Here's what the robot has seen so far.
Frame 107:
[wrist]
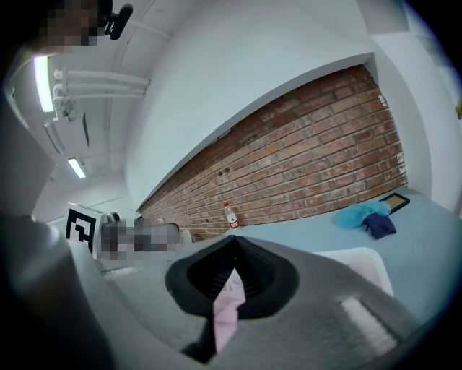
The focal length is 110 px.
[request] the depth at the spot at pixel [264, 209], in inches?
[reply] ~27.3 inches.
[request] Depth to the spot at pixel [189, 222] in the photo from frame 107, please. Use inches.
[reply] ~49.3 inches.
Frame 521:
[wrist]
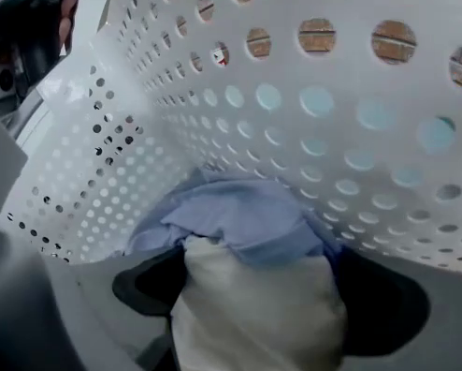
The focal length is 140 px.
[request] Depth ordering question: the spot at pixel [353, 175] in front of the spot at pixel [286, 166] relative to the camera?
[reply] Yes.
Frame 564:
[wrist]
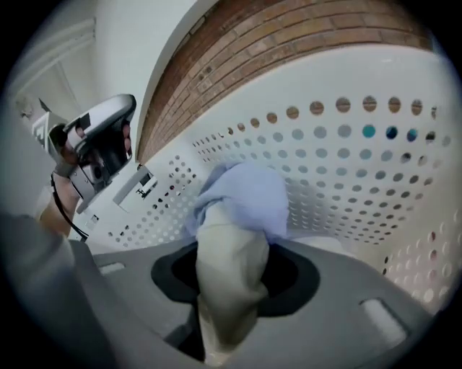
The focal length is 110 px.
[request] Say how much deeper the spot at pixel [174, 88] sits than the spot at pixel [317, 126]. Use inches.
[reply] ~20.4 inches.
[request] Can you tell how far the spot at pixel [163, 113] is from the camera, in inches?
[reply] ~32.8 inches.
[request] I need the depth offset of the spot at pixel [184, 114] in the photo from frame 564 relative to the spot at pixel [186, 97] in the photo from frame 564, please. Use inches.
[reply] ~4.9 inches.
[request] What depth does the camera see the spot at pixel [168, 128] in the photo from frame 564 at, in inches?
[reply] ~38.1 inches.
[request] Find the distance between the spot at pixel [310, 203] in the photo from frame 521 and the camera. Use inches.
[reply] ~2.8 inches.
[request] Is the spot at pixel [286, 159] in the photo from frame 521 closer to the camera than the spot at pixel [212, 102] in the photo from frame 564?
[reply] Yes.
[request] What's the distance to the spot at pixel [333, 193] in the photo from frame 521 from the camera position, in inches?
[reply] ~2.1 inches.
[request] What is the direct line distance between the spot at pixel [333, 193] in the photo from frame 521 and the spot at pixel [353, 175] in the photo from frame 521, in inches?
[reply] ~0.6 inches.
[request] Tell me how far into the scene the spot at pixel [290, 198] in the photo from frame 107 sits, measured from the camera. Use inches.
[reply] ~23.2 inches.
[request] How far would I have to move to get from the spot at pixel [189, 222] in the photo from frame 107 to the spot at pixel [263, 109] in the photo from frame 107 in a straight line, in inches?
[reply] ~53.3 inches.
